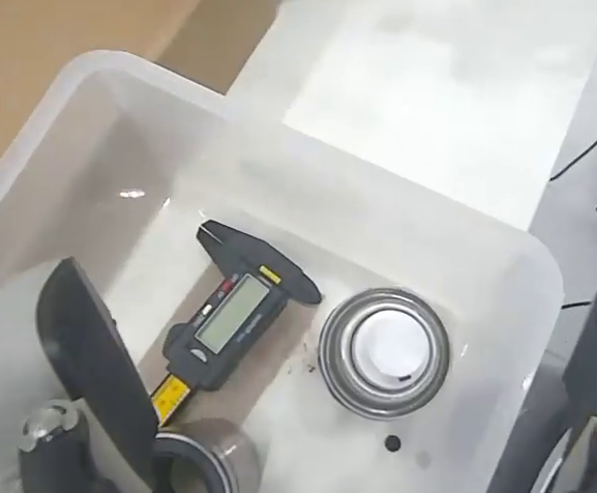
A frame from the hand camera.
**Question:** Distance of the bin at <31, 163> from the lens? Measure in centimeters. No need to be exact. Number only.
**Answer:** 18

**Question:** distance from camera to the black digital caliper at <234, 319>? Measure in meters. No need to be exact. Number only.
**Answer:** 0.24

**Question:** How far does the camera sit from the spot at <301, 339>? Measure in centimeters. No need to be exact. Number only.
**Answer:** 25

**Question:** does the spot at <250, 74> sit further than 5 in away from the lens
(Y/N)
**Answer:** Y

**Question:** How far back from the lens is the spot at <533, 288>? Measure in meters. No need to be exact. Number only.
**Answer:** 0.16

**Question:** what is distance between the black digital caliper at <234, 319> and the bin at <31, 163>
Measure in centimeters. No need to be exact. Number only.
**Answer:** 11

